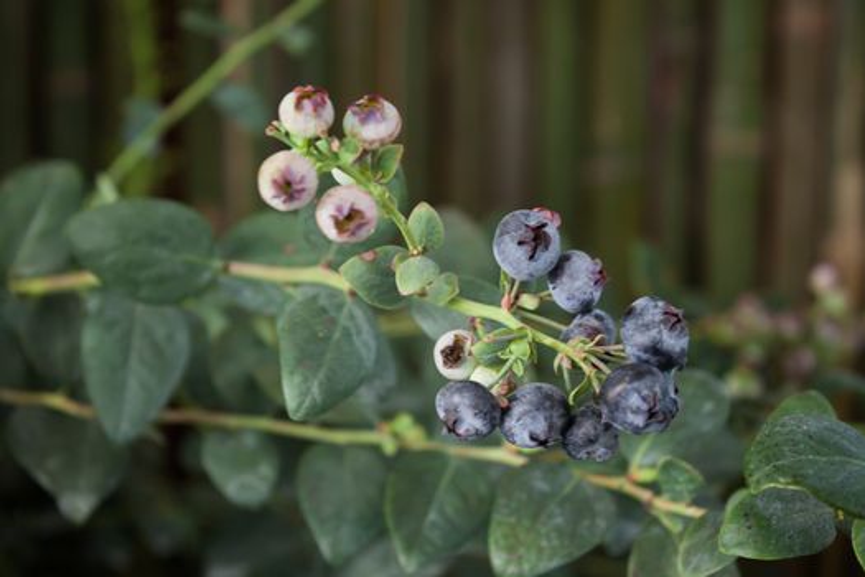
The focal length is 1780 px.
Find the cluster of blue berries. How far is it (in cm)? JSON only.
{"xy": [542, 401], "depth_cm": 33.4}
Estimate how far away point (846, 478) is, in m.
0.336
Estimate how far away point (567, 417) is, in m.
0.339
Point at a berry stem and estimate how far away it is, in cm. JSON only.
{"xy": [384, 205], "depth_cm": 34.4}
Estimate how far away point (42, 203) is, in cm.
48.8
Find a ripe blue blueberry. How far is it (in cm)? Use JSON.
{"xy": [640, 399], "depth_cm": 32.2}
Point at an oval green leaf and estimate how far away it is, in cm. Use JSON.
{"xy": [132, 361], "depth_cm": 43.8}
